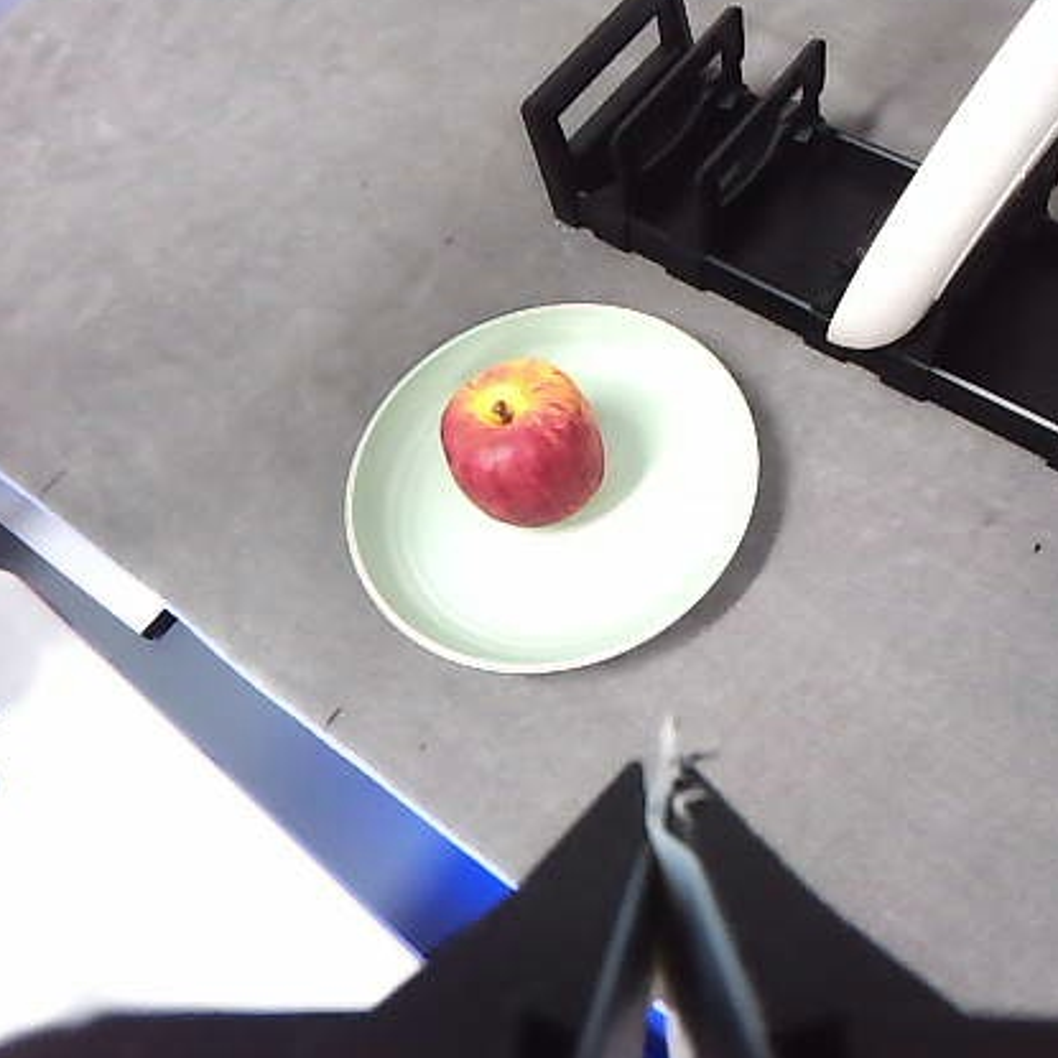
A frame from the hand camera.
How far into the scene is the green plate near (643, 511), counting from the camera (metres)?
Approximately 0.550 m.
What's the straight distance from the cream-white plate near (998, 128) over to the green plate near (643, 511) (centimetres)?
About 23.3 cm, straight-line.
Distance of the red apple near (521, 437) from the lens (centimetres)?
It's about 49.8 cm away.
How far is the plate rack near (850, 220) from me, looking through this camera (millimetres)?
Roughly 605 mm.
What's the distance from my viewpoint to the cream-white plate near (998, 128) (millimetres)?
The cream-white plate near (998, 128) sits about 394 mm away.
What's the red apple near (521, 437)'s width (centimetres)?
Approximately 6.9 cm.
